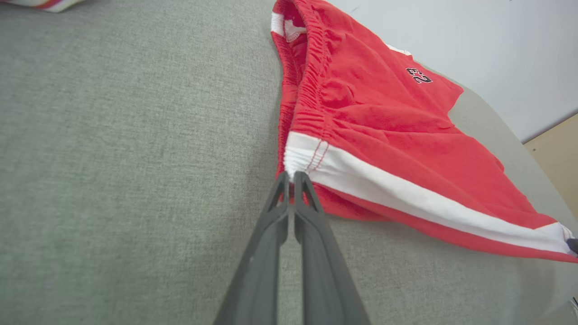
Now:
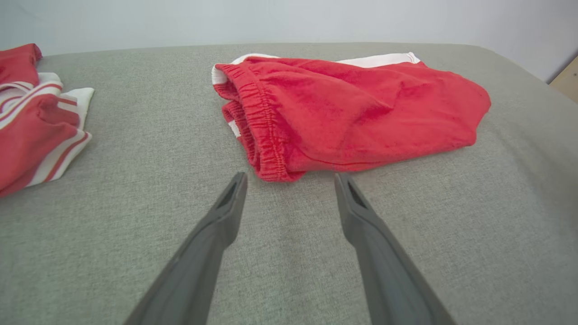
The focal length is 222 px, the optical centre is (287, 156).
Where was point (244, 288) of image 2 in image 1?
[242, 183]
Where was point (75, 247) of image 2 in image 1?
[58, 80]
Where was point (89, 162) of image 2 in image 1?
[97, 12]
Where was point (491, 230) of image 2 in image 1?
hidden
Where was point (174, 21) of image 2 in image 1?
out of view
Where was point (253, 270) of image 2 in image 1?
[256, 170]
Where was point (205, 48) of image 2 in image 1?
out of view
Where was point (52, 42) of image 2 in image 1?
out of view
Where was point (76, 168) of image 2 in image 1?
[80, 11]
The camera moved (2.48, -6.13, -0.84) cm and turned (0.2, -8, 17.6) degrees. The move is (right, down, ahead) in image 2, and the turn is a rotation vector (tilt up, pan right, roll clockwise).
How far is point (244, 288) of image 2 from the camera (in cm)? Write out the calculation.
Match in image 1: (242, 183)
Lens distortion: small
With the camera's turn undone = (242, 183) rotated by (-0.2, 8, -17.6) degrees = (283, 191)
Shift in y = 191 - 288 = -97 px
Pixels from centre = 191 - 156 = 35 px
Depth = (focal length × move down - pixels from centre × move ahead) / shift = (222 × (-6.13) - 35 × (-0.84)) / (-97) = (-1360.86 - (-29.4)) / (-97) = -1331.46 / (-97) = 13.7 cm
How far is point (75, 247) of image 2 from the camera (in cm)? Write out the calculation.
Match in image 1: (58, 80)
Lens distortion: too large to triangulate
Depth by eye ≈ 13.4 cm
